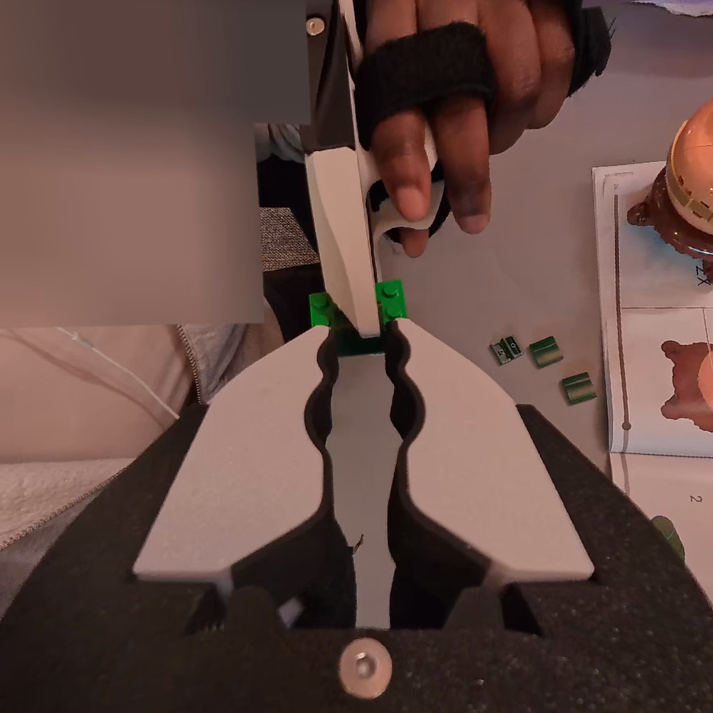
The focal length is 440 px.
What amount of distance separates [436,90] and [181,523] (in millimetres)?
138

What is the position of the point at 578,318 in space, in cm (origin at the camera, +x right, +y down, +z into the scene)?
(14.9, -2.5, 29.0)

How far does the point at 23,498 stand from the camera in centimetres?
23.7

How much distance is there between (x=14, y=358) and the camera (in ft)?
0.843

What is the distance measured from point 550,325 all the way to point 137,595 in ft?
0.950

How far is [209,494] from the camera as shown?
74 mm

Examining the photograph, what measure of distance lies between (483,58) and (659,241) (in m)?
0.218

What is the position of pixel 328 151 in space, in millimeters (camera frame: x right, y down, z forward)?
(-8, -60, 131)

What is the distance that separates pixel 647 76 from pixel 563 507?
1.235 ft

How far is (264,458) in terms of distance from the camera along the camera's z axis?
3.18 inches

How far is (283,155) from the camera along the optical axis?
409 millimetres

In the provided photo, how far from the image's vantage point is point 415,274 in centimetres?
33.1

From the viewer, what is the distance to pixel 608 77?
1.060 feet

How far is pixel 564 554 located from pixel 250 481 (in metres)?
0.051

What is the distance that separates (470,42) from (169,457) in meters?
0.145

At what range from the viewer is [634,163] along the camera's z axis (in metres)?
0.303

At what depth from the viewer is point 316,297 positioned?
152mm

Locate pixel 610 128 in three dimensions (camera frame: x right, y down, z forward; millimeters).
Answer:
(183, -163, 314)
